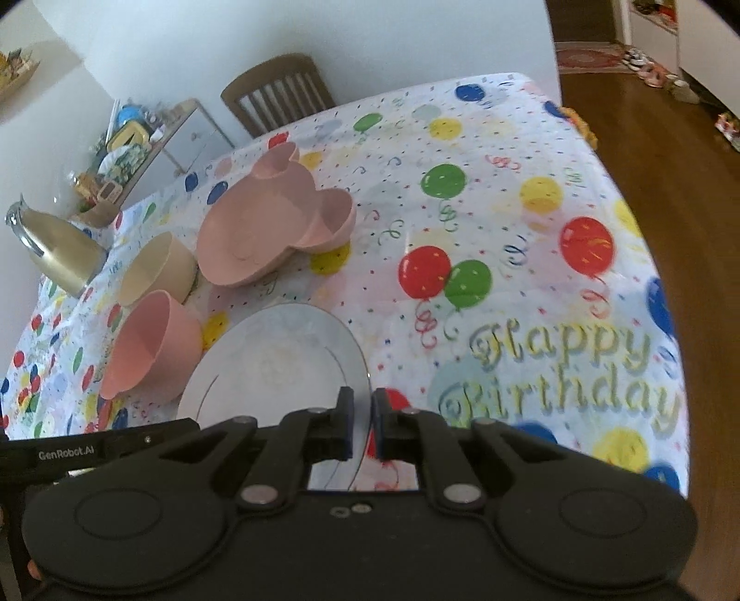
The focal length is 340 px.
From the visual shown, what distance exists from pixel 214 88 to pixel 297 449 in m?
1.407

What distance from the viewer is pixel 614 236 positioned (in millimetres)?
203

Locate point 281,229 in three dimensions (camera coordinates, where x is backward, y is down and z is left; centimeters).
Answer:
(-36.2, -9.4, 8.9)

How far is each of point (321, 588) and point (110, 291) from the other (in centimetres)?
67.3

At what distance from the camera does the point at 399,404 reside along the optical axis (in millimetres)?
215

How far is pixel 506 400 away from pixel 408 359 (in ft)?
0.234

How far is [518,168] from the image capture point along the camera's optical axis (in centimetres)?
27.2

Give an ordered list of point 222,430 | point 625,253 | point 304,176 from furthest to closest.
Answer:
point 304,176 → point 625,253 → point 222,430

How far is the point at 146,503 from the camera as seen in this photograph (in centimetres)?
4.6

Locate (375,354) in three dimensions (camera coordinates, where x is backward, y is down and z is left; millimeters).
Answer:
(-241, 28, -9)

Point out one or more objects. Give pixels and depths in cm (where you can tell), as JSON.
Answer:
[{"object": "plate", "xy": [278, 365], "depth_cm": 18.9}, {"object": "gold metal jug", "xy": [56, 250]}, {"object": "wooden chair", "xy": [278, 93], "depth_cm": 101.5}, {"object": "balloon-print birthday cloth", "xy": [509, 278], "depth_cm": 22.6}]

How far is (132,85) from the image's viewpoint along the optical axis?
36.97 inches

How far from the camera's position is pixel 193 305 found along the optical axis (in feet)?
1.189

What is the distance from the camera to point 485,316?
8.67 inches

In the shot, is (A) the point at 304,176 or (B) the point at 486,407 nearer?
(B) the point at 486,407

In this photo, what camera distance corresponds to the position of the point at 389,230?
294 millimetres

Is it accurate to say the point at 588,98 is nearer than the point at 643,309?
No

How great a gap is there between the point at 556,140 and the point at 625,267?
0.531 feet
